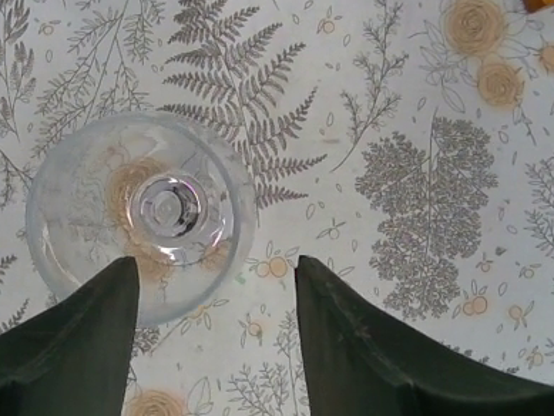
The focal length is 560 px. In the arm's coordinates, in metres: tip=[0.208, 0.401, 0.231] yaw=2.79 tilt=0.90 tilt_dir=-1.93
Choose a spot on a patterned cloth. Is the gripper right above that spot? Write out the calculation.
Patterned cloth: pixel (469, 151)
Spot straight below the gripper: (219, 234)
Offset right in the picture ≈ 0.160 m
Offset up in the picture ≈ 0.054 m
Picture right, in the arm's axes = (cos(yaw), sin(yaw)) = (cos(2.79), sin(2.79)) = (-0.939, 0.344)
Picture up, in the arm's axes = (-sin(yaw), cos(yaw)) = (-0.344, -0.939)
Move = offset right × picture right + offset up × picture up = 0.160 × (-0.939, 0.344) + 0.054 × (-0.344, -0.939) = (-0.169, 0.004) m
Goal = tip + move = (0.208, 0.401) + (-0.169, 0.004) = (0.039, 0.405) m
Distance to move = √((-0.169)² + 0.004²) = 0.169 m
Lined up (within 0.02 m)? 0.169 ≥ 0.02, so no
